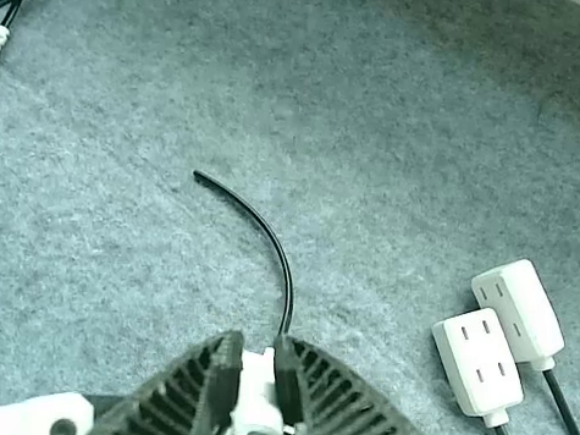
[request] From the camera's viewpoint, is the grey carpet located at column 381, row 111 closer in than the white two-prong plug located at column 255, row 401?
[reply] No
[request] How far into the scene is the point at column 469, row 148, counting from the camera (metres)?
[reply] About 0.35 m from the camera.
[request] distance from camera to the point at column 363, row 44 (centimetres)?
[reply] It's about 37 cm away.
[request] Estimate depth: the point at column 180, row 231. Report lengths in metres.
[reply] 0.30 m.
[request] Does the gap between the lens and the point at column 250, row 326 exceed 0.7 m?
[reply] No
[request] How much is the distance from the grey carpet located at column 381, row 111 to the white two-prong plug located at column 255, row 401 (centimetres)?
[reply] Looks like 27 cm.
